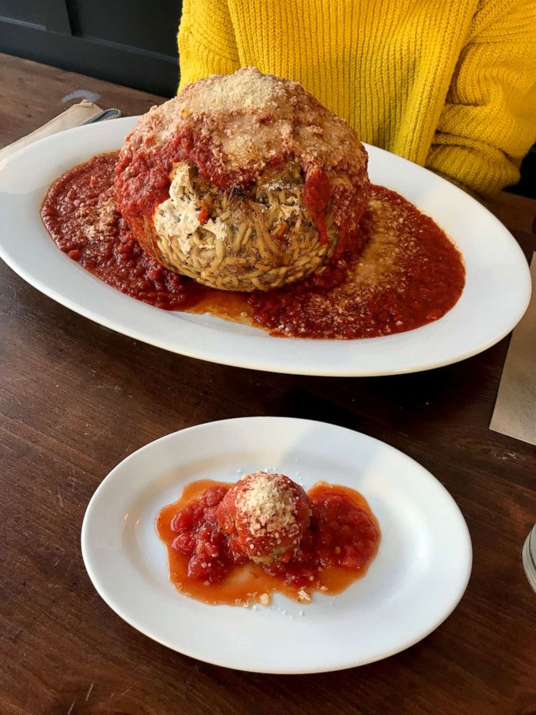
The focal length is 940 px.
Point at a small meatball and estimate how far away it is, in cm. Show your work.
Pixel: (265, 516)
Edge pixels: (237, 483), (295, 552)
Apparent size = √((295 - 237)² + (552 - 483)²) = 90 px
Physical size ≈ 5.5 cm
Depth = focal length · physical size / apparent size = 940 · 5.5 / 90 = 57.4 cm
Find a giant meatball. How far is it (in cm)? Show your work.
Pixel: (243, 182)
Edge pixels: (117, 178), (366, 187)
Apparent size = √((366 - 117)² + (187 - 178)²) = 249 px
Physical size ≈ 20.6 cm
Depth = focal length · physical size / apparent size = 940 · 20.6 / 249 = 77.8 cm
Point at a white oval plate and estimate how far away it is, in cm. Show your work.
Pixel: (280, 628)
Edge pixels: (84, 533), (470, 564)
Apparent size = √((470 - 84)² + (564 - 533)²) = 387 px
Physical size ≈ 24.3 cm
Depth = focal length · physical size / apparent size = 940 · 24.3 / 387 = 59.0 cm
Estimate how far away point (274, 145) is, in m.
0.763
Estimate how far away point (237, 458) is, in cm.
64.4
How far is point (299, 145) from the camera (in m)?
0.772
